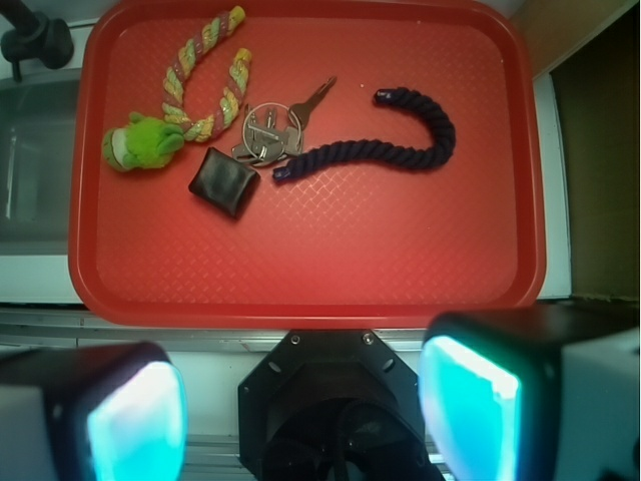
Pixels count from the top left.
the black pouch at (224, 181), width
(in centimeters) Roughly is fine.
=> The black pouch at (224, 181): about 5 cm.
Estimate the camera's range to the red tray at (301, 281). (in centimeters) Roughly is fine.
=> Maybe 28 cm.
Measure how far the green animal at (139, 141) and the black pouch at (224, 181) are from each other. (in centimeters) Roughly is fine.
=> 8 cm or so.
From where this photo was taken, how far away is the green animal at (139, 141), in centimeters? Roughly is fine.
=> 26 cm, roughly.
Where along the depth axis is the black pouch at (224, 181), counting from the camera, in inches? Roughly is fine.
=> Estimated at 11 in.
